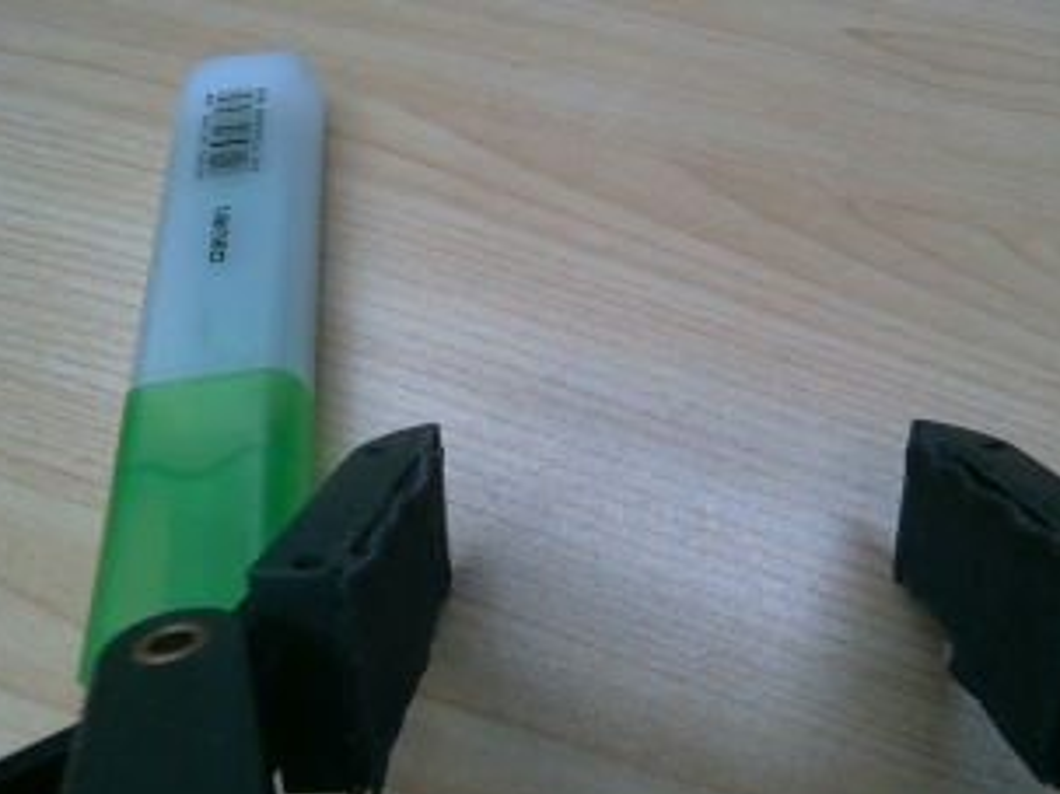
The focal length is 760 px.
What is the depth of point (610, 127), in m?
0.155
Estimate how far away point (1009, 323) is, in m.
0.129
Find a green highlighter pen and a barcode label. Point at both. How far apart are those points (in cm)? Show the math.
Green highlighter pen: pixel (208, 491), depth ~ 9.6 cm
Barcode label: pixel (229, 155), depth ~ 12.8 cm
Difference across the image ~ 5.5 cm
Depth difference = 12.8 - 9.6 = 3.2 cm
Distance = sqrt(difference across the image**2 + depth difference**2) = sqrt(5.5**2 + 3.2**2) = 6.4 cm
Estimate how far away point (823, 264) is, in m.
0.136
